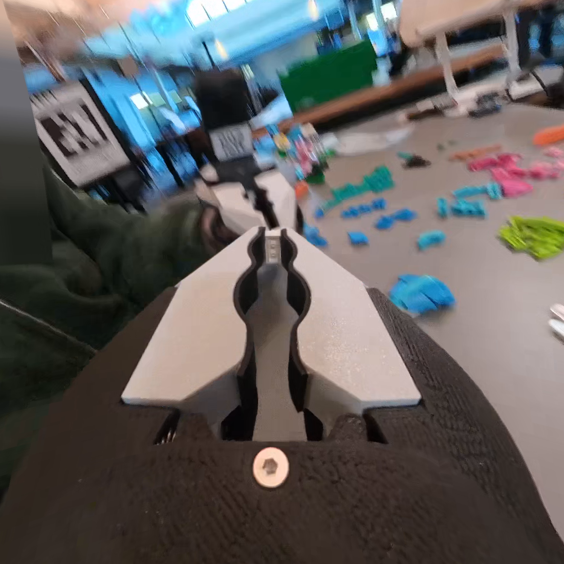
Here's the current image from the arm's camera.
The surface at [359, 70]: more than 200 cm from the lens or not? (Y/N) N.
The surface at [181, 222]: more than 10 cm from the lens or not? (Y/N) Y.
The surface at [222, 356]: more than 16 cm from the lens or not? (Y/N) N.
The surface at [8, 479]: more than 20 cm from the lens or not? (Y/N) Y.
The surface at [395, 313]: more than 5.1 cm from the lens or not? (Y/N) Y.
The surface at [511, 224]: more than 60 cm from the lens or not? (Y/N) N.
